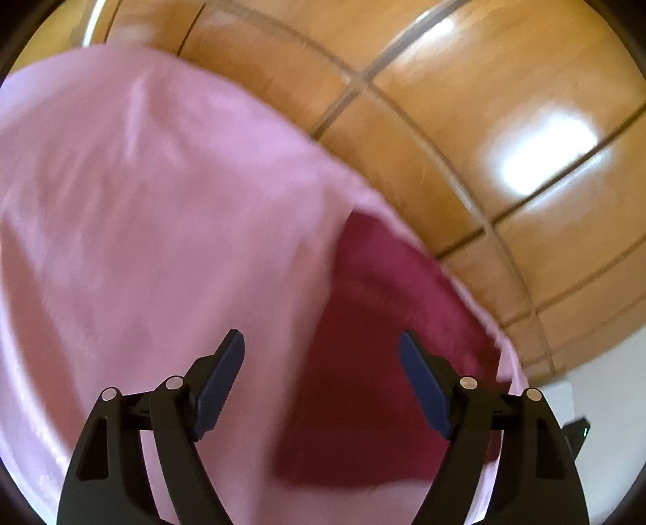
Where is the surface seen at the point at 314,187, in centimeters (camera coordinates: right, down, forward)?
(-1.2, -10.8, 32.1)

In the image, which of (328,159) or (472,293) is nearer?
(328,159)

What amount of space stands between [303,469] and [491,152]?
21.47 inches

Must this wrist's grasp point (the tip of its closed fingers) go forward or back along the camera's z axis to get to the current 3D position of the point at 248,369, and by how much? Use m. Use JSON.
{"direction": "forward", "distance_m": 0.037}

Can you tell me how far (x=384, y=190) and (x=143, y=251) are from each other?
44.6 centimetres

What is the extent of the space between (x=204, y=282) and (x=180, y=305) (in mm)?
28

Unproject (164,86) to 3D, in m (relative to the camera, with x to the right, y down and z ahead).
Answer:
(-0.226, -0.259, 0.227)

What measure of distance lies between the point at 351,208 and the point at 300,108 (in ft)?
0.771

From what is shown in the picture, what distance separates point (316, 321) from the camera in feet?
0.746

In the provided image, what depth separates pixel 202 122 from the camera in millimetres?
247

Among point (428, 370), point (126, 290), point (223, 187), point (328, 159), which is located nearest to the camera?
point (428, 370)

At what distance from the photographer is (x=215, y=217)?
0.686 ft

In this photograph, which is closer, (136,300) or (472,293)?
(136,300)

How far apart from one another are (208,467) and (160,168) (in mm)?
255

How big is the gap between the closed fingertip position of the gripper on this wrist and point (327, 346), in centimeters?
8.1

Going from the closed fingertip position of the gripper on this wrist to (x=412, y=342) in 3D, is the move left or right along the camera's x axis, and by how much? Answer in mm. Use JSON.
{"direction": "right", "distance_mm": 40}

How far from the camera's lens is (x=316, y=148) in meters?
0.369

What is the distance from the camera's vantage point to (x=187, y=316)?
0.157 metres

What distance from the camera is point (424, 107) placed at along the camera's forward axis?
0.344 metres

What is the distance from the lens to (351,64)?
0.319 meters

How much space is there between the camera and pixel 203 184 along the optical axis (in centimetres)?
21.5

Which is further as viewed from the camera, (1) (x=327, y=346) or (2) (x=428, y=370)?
(1) (x=327, y=346)

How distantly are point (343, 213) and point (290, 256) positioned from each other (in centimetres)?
12.5

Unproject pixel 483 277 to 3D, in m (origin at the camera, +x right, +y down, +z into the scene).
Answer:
(0.422, 0.023, 0.558)

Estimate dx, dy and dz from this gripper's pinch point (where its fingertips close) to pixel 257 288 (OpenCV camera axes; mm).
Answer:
(-56, -18, 74)

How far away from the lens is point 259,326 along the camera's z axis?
19.0cm

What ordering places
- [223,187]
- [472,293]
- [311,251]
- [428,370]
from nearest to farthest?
1. [428,370]
2. [223,187]
3. [311,251]
4. [472,293]
